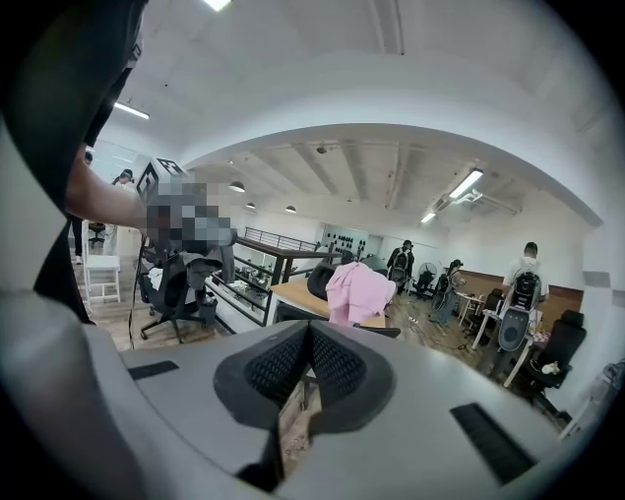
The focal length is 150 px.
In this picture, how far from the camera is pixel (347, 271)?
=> 0.43 metres
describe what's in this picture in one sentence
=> a fisheye view from a gripper shows a bright white workspace with desks, office chairs, a black railing and several people wearing backpack-like gear, with a pink cloth near the middle.
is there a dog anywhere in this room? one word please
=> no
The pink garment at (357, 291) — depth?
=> 0.39 metres
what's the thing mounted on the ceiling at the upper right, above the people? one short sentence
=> it's a long, bright light fixture.
